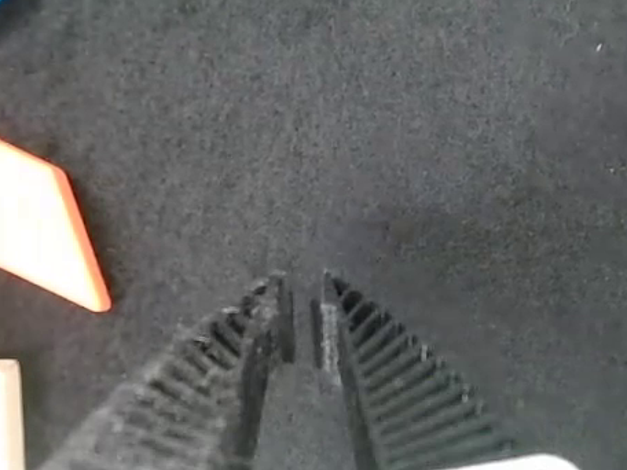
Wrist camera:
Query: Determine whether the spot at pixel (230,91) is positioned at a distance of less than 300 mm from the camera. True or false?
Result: True.
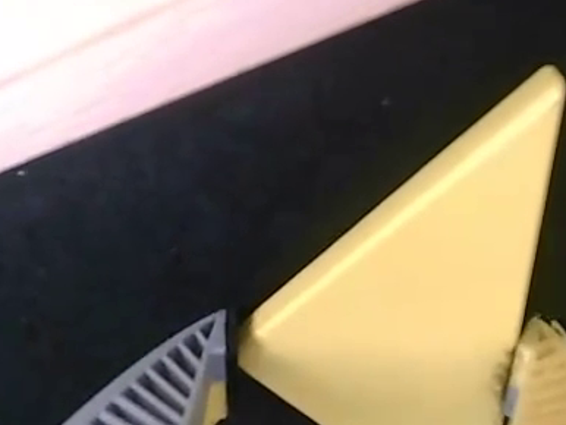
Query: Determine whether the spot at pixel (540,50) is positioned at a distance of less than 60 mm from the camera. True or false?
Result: False.
